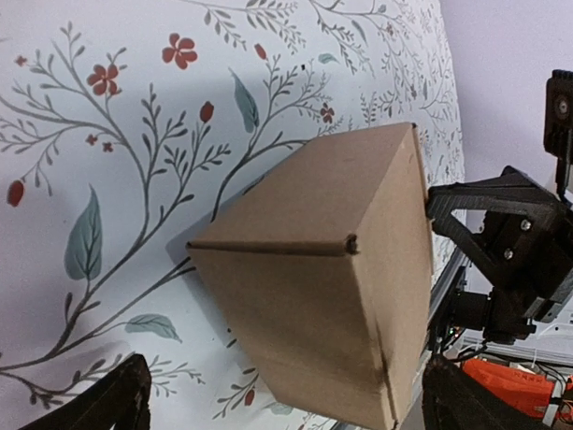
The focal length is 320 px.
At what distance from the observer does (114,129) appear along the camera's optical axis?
10.0 cm

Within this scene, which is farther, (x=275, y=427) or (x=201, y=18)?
(x=275, y=427)

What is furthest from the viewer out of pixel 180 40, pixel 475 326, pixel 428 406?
pixel 475 326

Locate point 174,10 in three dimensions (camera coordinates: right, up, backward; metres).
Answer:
(-0.048, 0.087, -0.111)

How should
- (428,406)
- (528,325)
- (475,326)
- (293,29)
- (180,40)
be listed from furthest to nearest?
(475,326) > (528,325) > (293,29) > (180,40) > (428,406)

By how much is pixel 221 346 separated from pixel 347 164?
0.329 ft

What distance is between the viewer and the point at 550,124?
146 millimetres

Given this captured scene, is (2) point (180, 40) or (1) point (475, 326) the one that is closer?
(2) point (180, 40)

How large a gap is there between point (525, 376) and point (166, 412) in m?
1.009

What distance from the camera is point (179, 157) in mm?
122

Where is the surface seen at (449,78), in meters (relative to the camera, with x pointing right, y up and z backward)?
(0.273, 0.228, -0.454)

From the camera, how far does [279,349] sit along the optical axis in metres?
0.112

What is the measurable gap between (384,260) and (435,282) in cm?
37.3

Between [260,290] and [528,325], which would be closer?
[260,290]

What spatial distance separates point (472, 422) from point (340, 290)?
52mm

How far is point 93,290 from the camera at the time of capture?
97 millimetres

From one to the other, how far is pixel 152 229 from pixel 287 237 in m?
0.060

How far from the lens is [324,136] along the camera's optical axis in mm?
178

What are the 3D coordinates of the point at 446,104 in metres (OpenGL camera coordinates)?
(0.247, 0.171, -0.431)

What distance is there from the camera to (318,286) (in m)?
0.082

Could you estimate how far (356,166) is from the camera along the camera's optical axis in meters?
0.114

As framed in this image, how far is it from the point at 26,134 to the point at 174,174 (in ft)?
0.195

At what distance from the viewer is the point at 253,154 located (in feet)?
0.495
